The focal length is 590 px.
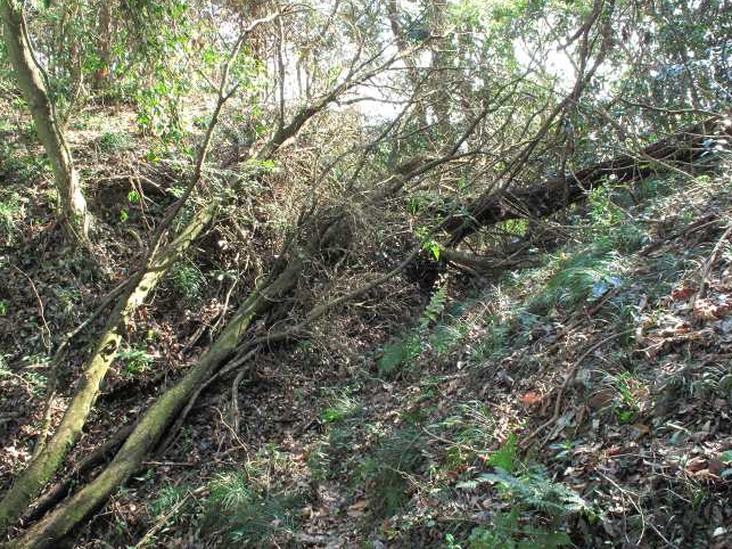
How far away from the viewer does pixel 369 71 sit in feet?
28.2

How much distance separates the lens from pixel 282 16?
327 inches

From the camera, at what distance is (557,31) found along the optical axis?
34.5ft

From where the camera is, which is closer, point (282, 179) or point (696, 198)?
point (696, 198)

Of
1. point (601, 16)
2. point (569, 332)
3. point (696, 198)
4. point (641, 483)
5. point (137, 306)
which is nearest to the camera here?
point (641, 483)

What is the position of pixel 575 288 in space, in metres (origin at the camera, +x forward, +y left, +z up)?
(5.32, -1.87, -0.13)

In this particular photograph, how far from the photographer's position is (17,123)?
8423 millimetres

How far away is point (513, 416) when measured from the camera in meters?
4.33

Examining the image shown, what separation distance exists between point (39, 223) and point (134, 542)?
466 centimetres

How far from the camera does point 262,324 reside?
24.5 feet

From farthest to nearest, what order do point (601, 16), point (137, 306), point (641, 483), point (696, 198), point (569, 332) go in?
point (601, 16), point (137, 306), point (696, 198), point (569, 332), point (641, 483)

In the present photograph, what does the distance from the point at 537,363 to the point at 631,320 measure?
31.0 inches

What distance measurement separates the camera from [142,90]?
720 centimetres

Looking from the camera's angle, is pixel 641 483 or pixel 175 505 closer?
pixel 641 483

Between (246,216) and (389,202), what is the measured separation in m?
2.05

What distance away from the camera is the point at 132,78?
780cm

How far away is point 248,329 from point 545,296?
3651 millimetres

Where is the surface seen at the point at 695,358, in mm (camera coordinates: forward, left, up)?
(3683, -2033, -517)

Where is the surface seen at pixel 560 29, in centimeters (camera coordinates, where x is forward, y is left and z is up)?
(1046, -344, 433)

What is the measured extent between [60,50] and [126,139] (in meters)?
1.55

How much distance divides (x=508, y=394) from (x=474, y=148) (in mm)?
4597

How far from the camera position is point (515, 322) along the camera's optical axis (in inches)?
222
